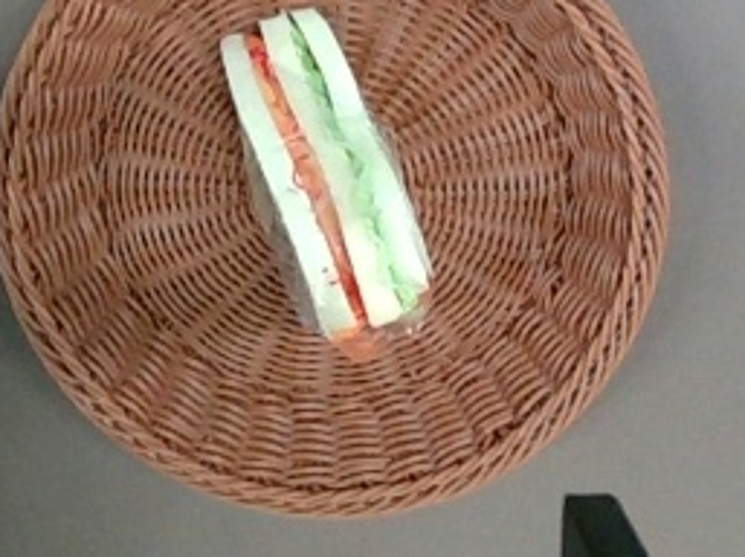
Input: What would you say the width of the sandwich located at (329, 184) is?
Output: 53 millimeters.
Input: Find the distance between the sandwich located at (329, 184) and the camera.
Output: 445 millimeters.
